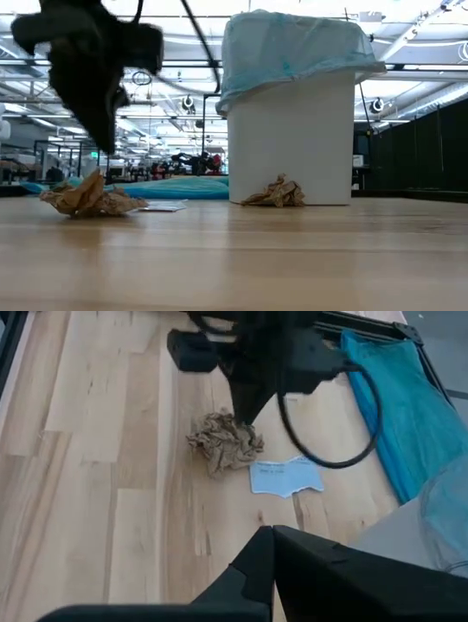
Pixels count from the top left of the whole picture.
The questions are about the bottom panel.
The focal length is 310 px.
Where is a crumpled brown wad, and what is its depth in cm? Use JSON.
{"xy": [223, 442], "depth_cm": 40.8}
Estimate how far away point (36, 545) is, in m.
0.307
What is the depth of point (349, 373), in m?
0.575
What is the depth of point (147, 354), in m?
0.464
